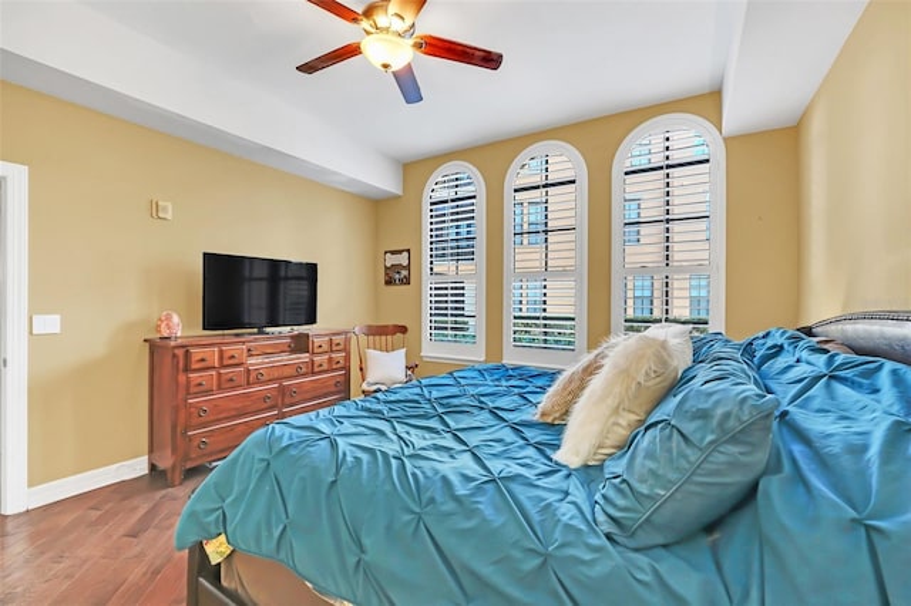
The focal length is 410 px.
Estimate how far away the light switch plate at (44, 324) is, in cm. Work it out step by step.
Endpoints: (30, 324), (61, 324)
Real size ≈ 18.9 cm
Size in the image = 61 - 30 = 31 px
Depth = focal length * real size / size in the image = 410 * 18.9 / 31 = 250.0 cm
